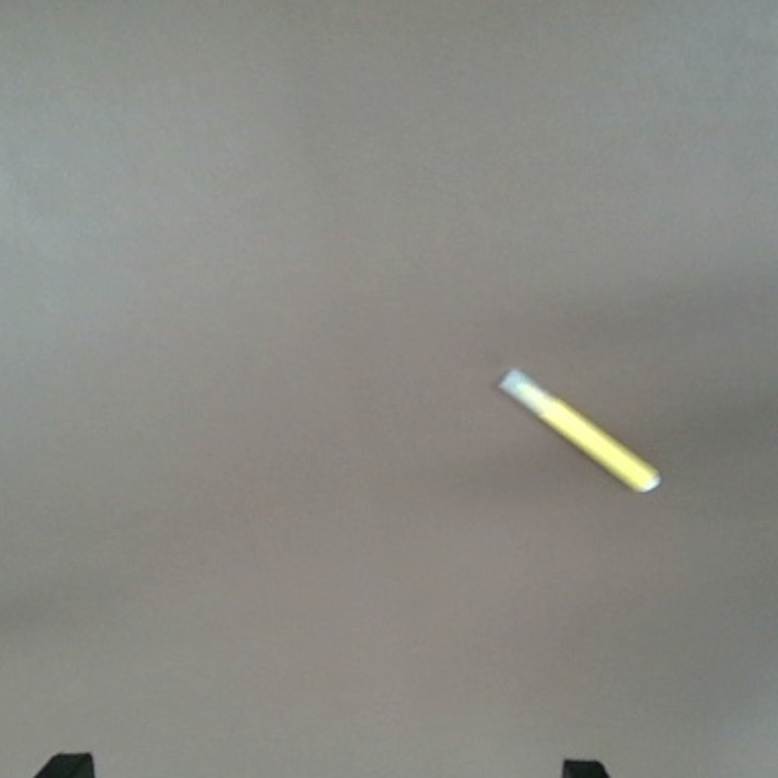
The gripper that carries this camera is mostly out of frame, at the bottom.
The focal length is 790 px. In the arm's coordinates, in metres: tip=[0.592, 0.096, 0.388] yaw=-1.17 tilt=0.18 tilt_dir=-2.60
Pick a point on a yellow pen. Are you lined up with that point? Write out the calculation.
Yellow pen: pixel (550, 409)
Spot straight below the gripper: (351, 408)
Error right in the picture: about 0.135 m
Error up in the picture: about -0.002 m
Picture right, in the arm's axes = (cos(yaw), sin(yaw)) = (cos(-1.17), sin(-1.17)) = (0.390, -0.921)
Picture up, in the arm's axes = (-sin(yaw), cos(yaw)) = (0.921, 0.390)
Move = error right * picture right + error up * picture up = 0.135 * (0.390, -0.921) + (-0.002) * (0.921, 0.390) = (0.051, -0.125) m
Target = tip + move = (0.592, 0.096) + (0.051, -0.125) = (0.643, -0.029) m
Distance to move = sqrt(0.051^2 + (-0.125)^2) = 0.135 m
Lined up (within 0.02 m)? 0.135 >= 0.02, so no
